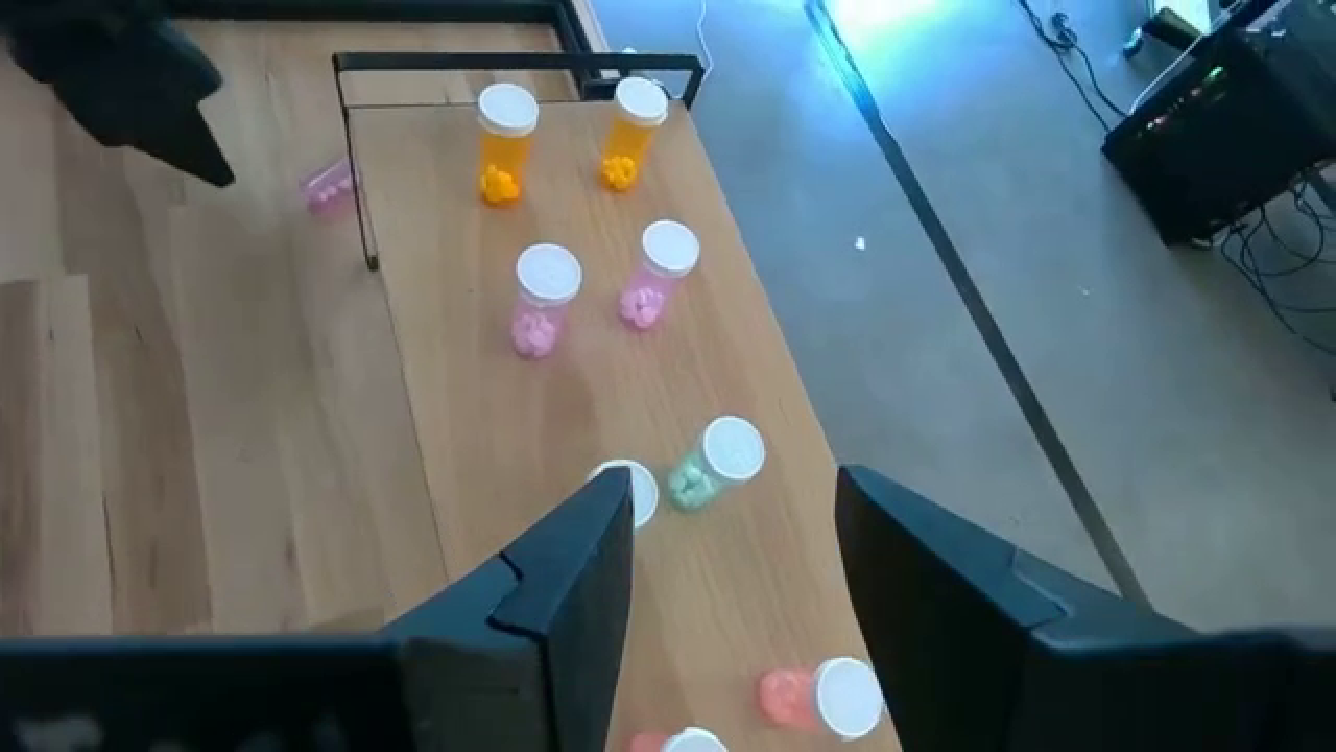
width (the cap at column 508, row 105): 2.5 cm
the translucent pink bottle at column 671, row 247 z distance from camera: 30.2 cm
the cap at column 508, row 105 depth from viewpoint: 30.7 cm
